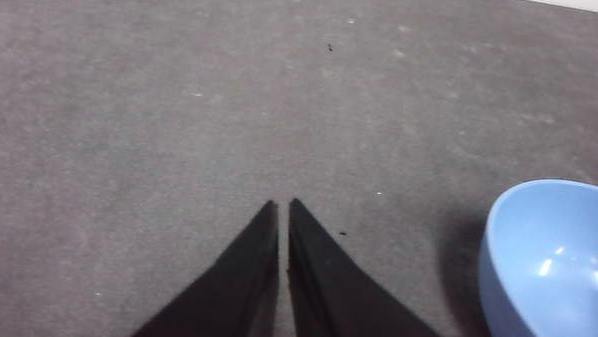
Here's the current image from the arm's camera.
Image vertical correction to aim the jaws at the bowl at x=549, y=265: Down.
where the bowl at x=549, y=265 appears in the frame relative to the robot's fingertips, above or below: Below.
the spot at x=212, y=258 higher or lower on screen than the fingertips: Lower.
